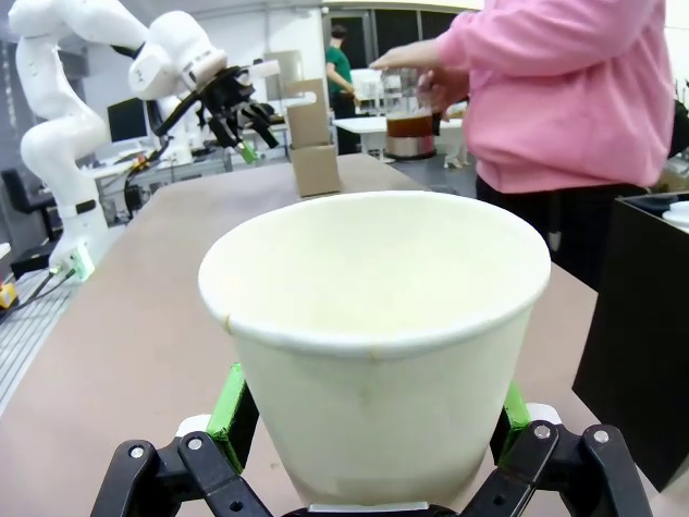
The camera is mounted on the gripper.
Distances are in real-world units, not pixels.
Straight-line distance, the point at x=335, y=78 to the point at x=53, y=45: 395.1 cm.
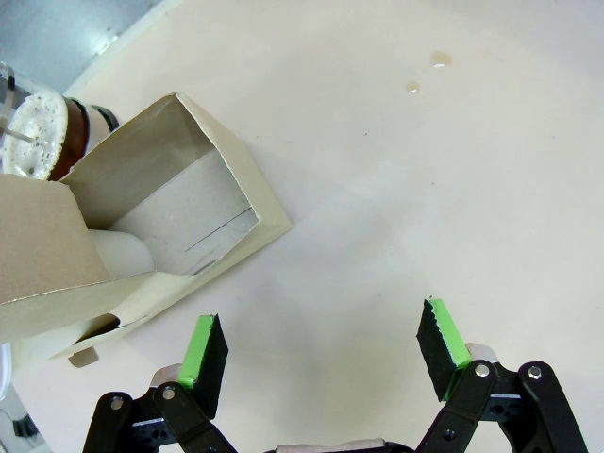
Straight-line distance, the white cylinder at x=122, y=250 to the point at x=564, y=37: 42.2 cm.
